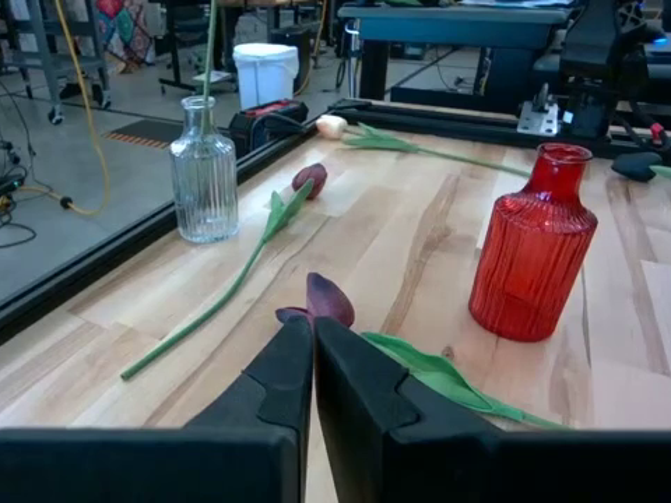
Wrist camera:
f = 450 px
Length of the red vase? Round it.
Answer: 13 cm.
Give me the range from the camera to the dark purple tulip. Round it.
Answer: 30 cm.
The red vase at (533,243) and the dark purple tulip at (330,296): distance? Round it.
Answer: 13 cm.
